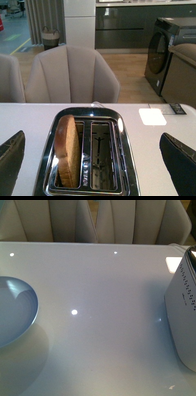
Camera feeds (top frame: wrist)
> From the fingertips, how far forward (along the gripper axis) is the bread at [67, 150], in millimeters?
98 millimeters.
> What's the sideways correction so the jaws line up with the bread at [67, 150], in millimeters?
Left: 25 millimeters.
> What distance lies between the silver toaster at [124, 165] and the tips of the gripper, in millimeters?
180 millimeters.
